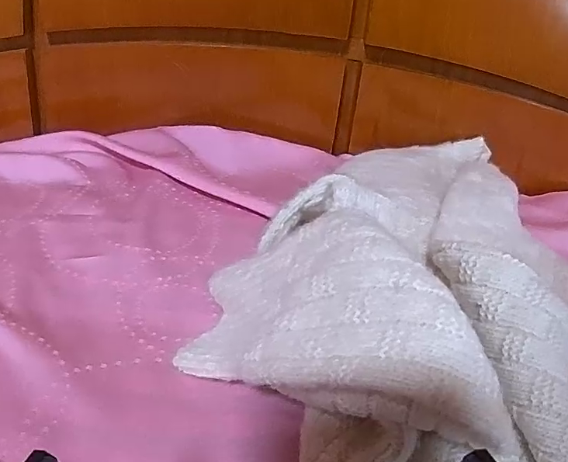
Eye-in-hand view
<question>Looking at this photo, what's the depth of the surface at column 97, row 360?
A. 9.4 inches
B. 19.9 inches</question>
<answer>A. 9.4 inches</answer>
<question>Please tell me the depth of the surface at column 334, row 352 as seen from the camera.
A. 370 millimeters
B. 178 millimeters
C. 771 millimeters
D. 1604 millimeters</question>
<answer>B. 178 millimeters</answer>
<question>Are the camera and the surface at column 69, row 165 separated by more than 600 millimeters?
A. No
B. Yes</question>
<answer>A. No</answer>
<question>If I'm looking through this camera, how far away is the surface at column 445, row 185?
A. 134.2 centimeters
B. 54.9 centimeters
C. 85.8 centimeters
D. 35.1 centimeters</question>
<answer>D. 35.1 centimeters</answer>
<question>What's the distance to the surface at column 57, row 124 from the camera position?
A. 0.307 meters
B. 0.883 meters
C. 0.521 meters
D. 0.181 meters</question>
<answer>C. 0.521 meters</answer>
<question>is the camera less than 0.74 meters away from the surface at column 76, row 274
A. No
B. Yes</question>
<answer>B. Yes</answer>
